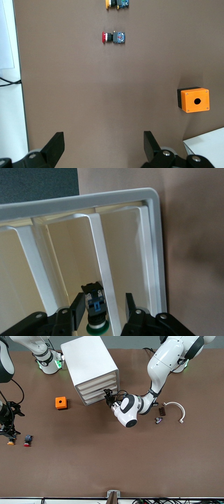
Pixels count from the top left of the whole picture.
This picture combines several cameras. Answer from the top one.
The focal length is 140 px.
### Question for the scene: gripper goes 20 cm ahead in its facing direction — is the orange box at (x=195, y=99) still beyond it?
Yes.

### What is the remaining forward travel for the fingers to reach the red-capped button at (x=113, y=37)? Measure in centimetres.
31.8 cm.

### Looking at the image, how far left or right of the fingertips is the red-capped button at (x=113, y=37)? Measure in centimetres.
Right: 1.8 cm.

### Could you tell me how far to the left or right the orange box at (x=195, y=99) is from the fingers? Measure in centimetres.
Right: 29.5 cm.

